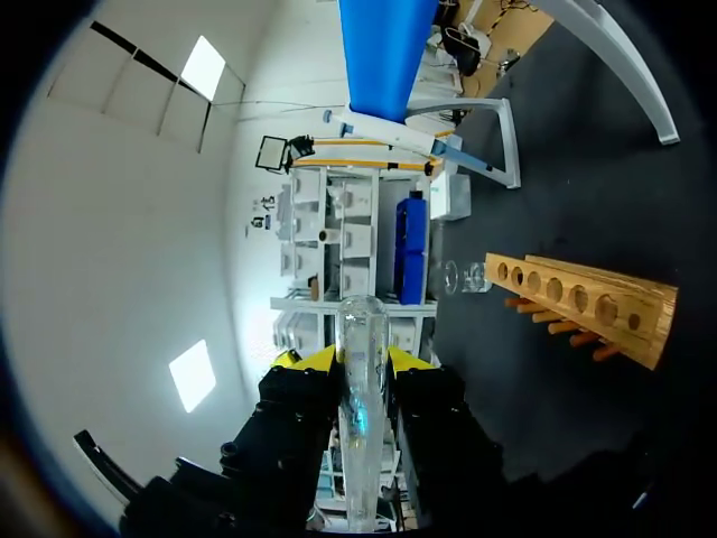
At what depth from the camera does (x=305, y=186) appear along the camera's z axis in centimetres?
180.8

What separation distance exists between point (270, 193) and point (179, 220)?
40.53 inches

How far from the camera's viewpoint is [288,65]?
2126 millimetres

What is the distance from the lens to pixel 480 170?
30.7 cm

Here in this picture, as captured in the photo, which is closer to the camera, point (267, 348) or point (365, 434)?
point (365, 434)

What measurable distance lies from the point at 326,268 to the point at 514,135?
2.029m

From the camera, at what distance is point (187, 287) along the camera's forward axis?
1.773 m

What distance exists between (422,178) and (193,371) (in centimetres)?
276.5

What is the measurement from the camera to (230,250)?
7.963 ft

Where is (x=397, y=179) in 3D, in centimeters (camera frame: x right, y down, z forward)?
(34.4, -82.5, 228.1)

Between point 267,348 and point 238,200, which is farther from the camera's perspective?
point 267,348

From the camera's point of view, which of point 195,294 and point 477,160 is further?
point 195,294

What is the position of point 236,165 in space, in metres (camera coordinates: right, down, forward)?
(-1.464, -1.114, 2.303)

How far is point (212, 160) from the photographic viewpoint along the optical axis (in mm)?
1974

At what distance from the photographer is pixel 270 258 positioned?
2.429 meters

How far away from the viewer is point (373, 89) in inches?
7.97

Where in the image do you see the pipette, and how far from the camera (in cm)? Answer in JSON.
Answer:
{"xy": [392, 129], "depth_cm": 25.5}

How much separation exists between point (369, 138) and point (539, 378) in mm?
396
